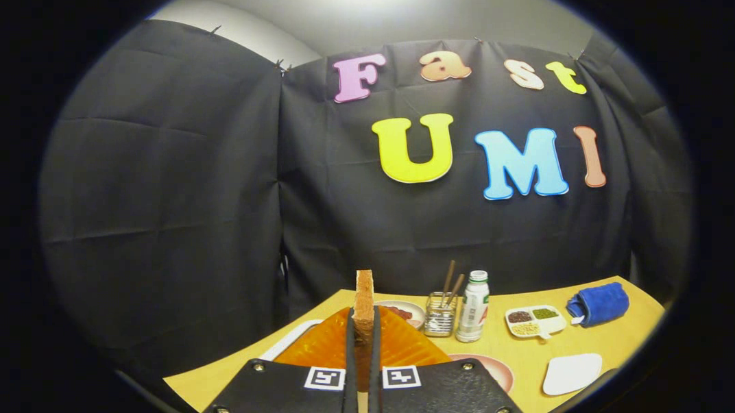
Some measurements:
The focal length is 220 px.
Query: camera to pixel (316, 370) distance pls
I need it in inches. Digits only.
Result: 2.4
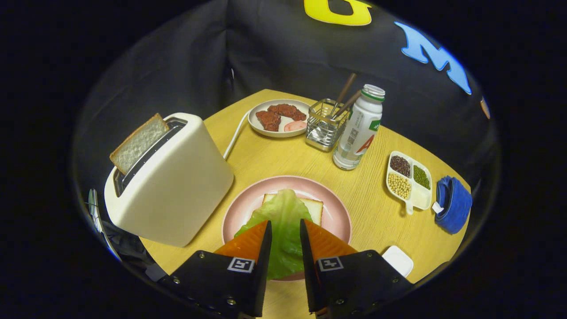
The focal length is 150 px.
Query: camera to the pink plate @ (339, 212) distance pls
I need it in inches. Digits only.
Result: 8.9
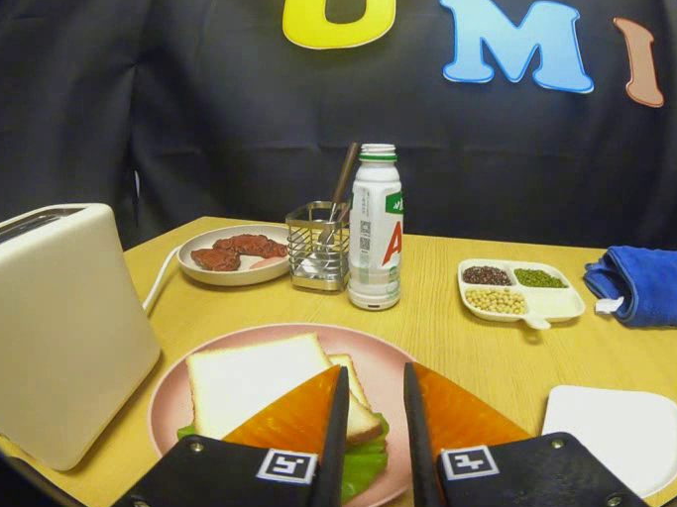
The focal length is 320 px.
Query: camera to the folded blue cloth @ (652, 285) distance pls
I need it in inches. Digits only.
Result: 10.1
